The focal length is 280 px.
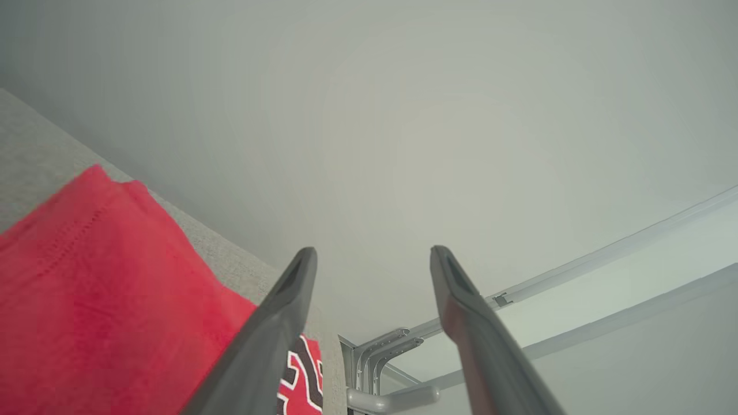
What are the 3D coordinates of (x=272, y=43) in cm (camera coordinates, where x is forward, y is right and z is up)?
(34.7, -11.8, 23.2)

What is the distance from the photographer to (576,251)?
0.544 metres

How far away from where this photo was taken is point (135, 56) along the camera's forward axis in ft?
1.161

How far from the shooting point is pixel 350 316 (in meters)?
0.692

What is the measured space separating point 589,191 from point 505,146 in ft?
0.588

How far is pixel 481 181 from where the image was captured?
45.9 cm

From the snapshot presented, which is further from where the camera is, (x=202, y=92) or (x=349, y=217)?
(x=349, y=217)

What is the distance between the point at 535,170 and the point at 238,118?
0.457m

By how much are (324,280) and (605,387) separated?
1.921 feet

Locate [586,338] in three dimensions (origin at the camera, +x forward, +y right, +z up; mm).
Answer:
(605, 476, -234)

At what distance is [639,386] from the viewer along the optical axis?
0.489 m

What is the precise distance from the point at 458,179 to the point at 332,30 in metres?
0.275

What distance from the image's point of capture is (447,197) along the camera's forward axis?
1.572ft

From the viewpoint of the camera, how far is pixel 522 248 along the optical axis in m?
0.543

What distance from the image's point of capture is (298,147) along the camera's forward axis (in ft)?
1.412

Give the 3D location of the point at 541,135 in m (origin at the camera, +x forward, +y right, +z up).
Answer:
(0.412, 0.255, 0.140)

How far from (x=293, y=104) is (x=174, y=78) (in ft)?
0.520

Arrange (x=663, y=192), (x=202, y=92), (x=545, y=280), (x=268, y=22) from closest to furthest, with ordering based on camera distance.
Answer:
(x=268, y=22)
(x=202, y=92)
(x=663, y=192)
(x=545, y=280)

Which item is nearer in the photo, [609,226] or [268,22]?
[268,22]

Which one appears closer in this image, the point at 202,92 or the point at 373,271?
the point at 202,92

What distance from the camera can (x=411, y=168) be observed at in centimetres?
44.8

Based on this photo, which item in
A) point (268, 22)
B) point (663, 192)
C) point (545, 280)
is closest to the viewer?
point (268, 22)

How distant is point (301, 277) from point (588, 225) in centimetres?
59.6
